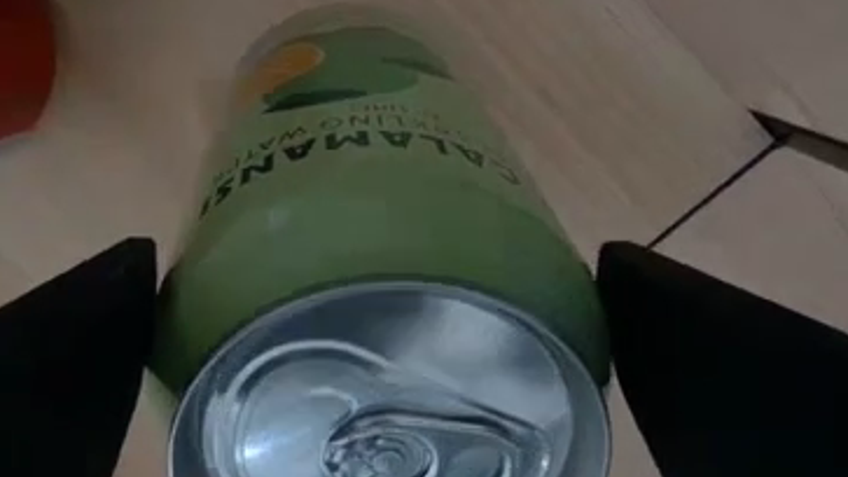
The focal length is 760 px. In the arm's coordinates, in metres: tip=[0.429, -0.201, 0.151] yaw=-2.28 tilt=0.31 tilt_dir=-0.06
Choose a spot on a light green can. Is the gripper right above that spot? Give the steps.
Light green can: at (370, 197)
Going straight down, the gripper lands at: (385, 279)
Offset right in the image ~ 0.000 m
Offset up in the image ~ 0.014 m
Image right, in the arm's axes = (cos(yaw), sin(yaw)) = (cos(-2.28), sin(-2.28)) = (-0.651, -0.759)
Image up, in the arm's axes = (-sin(yaw), cos(yaw)) = (0.759, -0.651)
Move = offset right * image right + offset up * image up = 0.000 * (-0.651, -0.759) + 0.014 * (0.759, -0.651) = (0.011, -0.009) m
New position = tip + move = (0.429, -0.201) + (0.011, -0.009) = (0.440, -0.210) m
Length of the move = sqrt(0.011**2 + (-0.009)**2) = 0.014 m
Lined up (within 0.02 m)? 0.014 < 0.02, so yes
